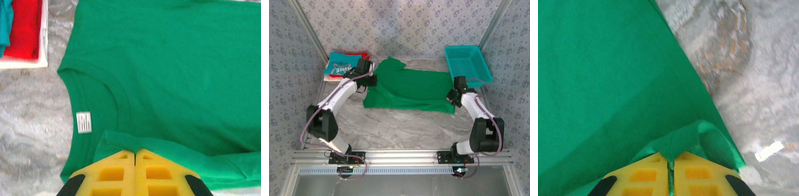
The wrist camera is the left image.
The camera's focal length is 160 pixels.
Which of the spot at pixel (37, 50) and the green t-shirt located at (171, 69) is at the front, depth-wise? The spot at pixel (37, 50).
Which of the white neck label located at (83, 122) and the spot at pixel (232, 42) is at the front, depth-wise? The white neck label located at (83, 122).
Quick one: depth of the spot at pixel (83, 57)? 0.272 meters.
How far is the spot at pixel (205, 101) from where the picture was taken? 0.283 meters.
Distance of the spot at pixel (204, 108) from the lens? 0.281 meters.
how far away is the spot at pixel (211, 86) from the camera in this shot 0.290 meters.
